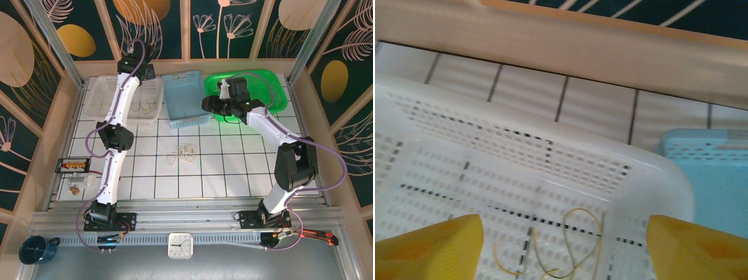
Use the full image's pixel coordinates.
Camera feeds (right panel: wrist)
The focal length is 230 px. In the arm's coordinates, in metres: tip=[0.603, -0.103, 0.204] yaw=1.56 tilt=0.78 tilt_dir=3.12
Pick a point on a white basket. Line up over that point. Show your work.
White basket: pixel (655, 169)
Going straight down, the gripper lands at: (560, 219)
Offset right in the picture ≈ 0.077 m
Offset up in the picture ≈ 0.040 m
Picture right, in the arm's axes = (cos(yaw), sin(yaw)) = (cos(1.56), sin(1.56)) = (0.011, 1.000)
Picture up, in the arm's axes = (-sin(yaw), cos(yaw)) = (-1.000, 0.011)
Move = offset right * picture right + offset up * picture up = 0.077 * (0.011, 1.000) + 0.040 * (-1.000, 0.011) = (-0.039, 0.077) m
Target = tip + move = (0.603, -0.103) + (-0.039, 0.077) = (0.564, -0.026) m
Distance to move = sqrt((-0.039)^2 + 0.077^2) = 0.086 m
Lined up already (within 0.02 m)? 0.086 >= 0.02, so no
